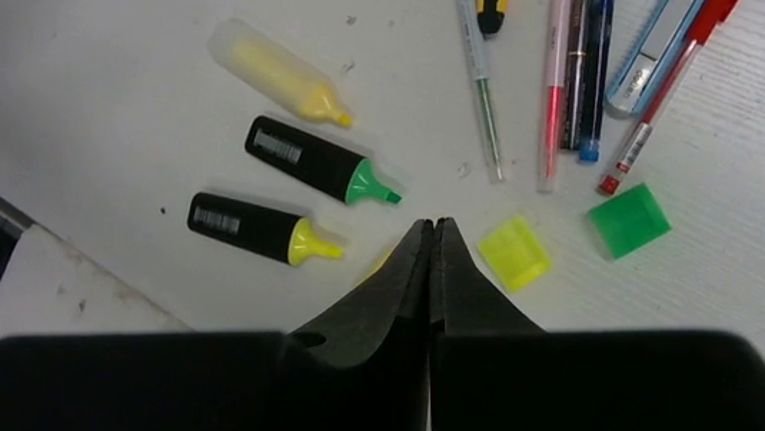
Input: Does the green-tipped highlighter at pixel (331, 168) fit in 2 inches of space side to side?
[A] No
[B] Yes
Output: B
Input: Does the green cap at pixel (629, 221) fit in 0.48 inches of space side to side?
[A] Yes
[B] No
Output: B
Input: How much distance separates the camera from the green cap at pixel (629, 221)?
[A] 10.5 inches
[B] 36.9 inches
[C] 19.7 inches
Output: A
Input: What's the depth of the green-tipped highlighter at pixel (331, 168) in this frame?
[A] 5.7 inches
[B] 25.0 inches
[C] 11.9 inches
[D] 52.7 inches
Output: C
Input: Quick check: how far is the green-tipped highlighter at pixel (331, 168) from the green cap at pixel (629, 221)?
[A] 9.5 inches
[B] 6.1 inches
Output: B
